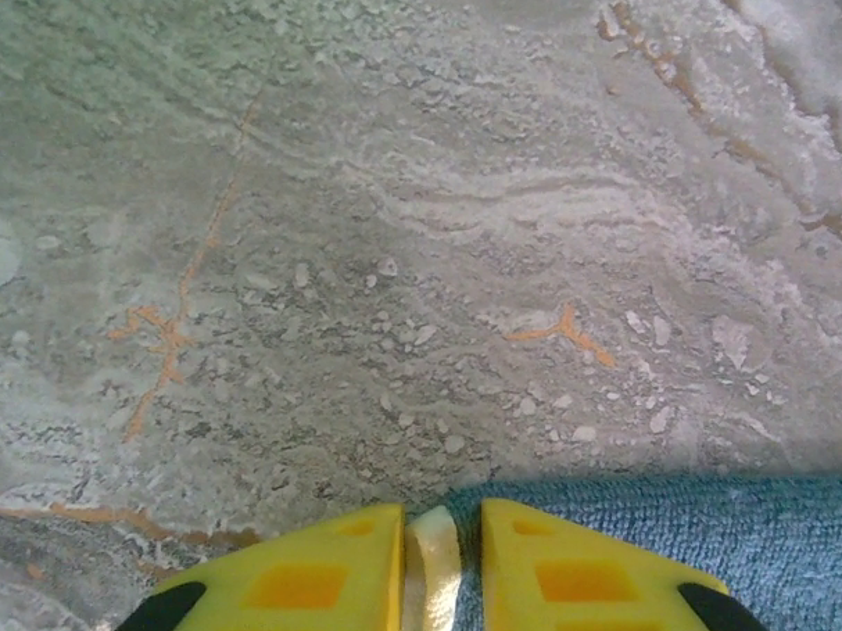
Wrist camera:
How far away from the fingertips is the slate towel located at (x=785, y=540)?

About 6.6 cm

